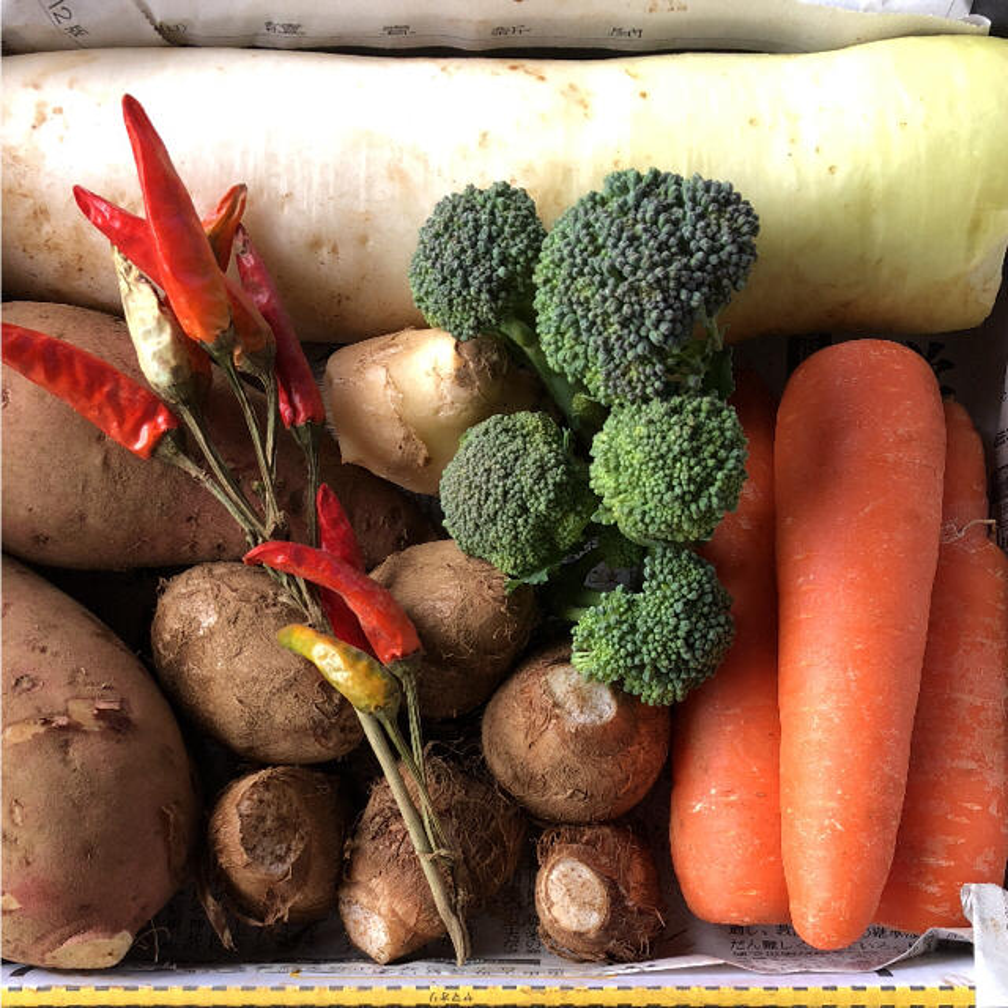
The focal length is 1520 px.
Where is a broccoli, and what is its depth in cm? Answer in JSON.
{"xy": [489, 279], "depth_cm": 42.8}
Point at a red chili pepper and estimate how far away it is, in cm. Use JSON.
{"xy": [177, 237], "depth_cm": 41.9}
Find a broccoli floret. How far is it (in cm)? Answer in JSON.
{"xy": [641, 282], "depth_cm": 40.9}
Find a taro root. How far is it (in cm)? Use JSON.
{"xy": [246, 668], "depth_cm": 44.1}
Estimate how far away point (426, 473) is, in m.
0.47
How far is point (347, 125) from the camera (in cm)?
46.2
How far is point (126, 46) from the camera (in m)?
0.48
